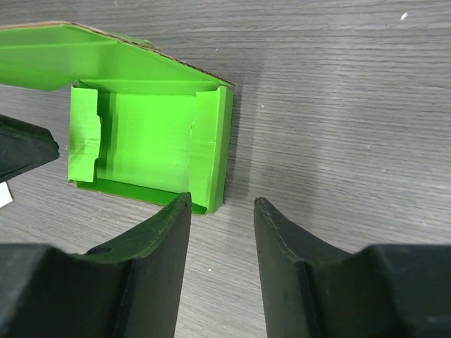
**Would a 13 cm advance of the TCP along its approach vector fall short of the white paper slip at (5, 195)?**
No

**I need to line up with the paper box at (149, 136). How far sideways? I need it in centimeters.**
5.9 cm left

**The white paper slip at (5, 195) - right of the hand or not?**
No

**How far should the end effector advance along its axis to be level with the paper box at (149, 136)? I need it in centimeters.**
7.8 cm

